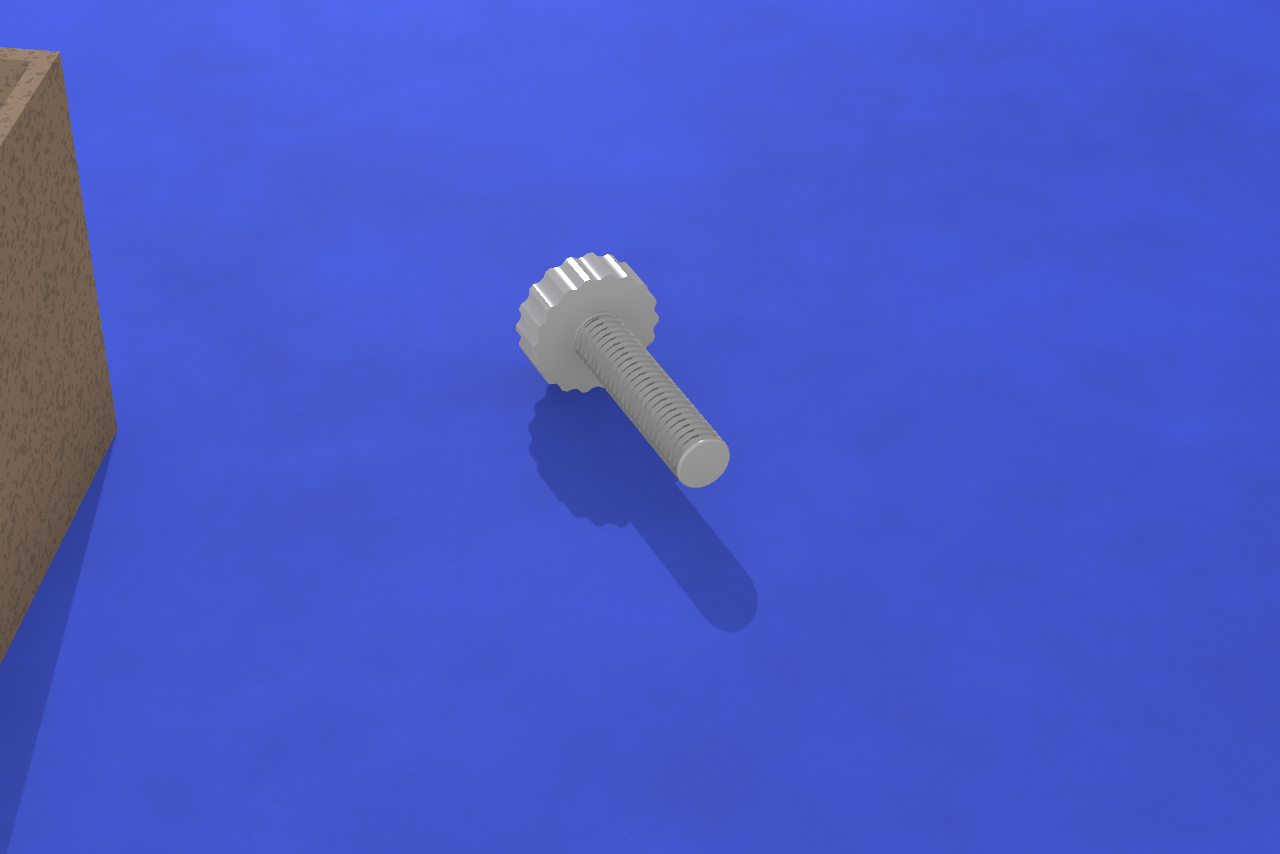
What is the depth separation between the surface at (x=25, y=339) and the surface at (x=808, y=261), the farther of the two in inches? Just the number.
5.6
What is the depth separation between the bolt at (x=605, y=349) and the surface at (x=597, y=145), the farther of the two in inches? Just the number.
5.1
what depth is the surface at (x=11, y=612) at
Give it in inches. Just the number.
28.0
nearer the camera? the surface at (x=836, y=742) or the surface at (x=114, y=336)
surface at (x=836, y=742)
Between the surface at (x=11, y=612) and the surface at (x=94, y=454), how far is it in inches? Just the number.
2.6
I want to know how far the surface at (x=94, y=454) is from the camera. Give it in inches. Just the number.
30.1
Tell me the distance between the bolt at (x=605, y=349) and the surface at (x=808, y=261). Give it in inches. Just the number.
4.0
